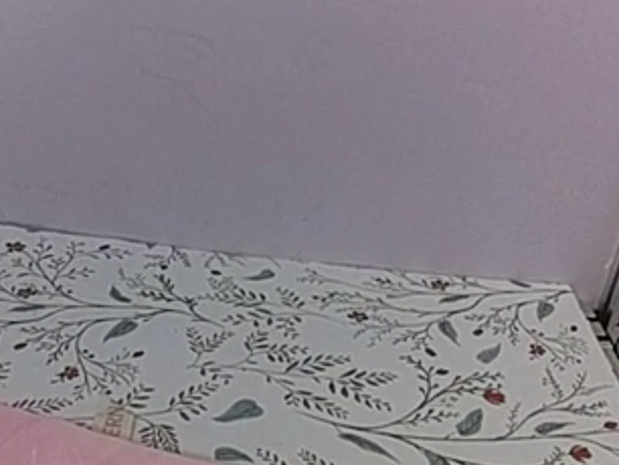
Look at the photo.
distance from camera to the point at (490, 144): 55 cm
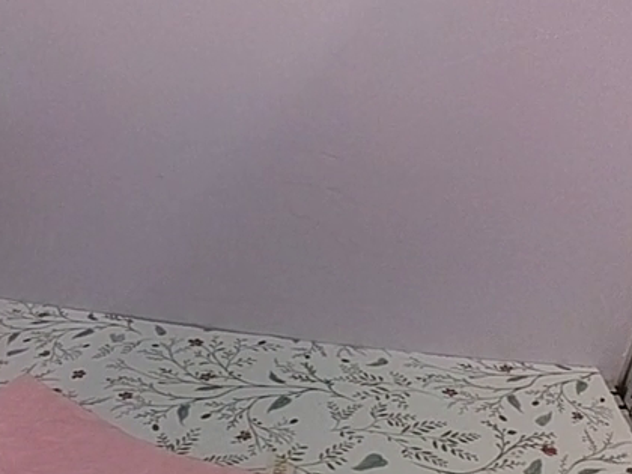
distance from camera to the point at (363, 146): 53 cm
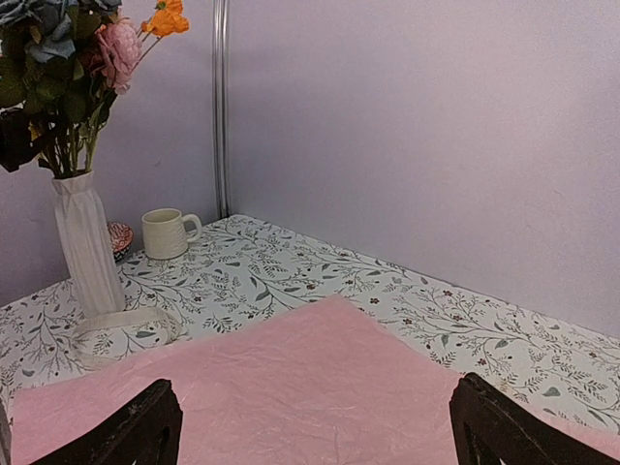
distance from camera to the point at (172, 449): 9 cm
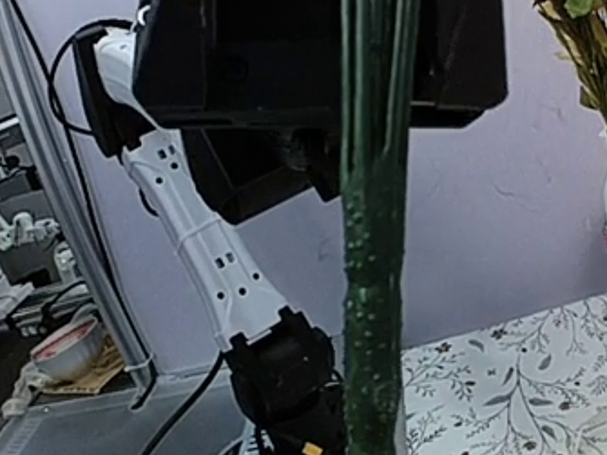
distance from camera to the point at (591, 66): 40 cm
